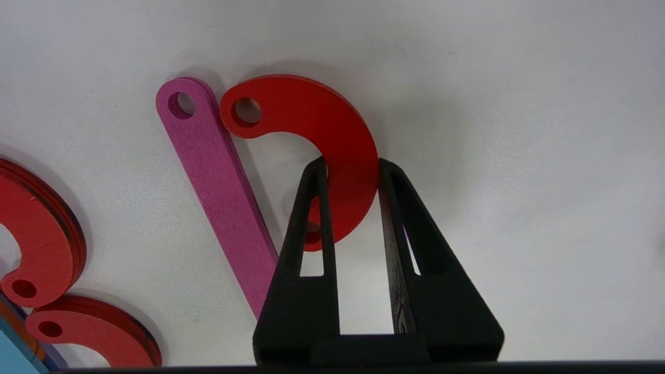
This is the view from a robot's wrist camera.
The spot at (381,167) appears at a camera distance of 0.114 meters.
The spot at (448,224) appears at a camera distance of 0.138 meters.
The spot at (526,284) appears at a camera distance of 0.149 meters.
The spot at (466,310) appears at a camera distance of 0.070 meters.
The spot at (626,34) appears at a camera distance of 0.111 meters.
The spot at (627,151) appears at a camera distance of 0.126 meters.
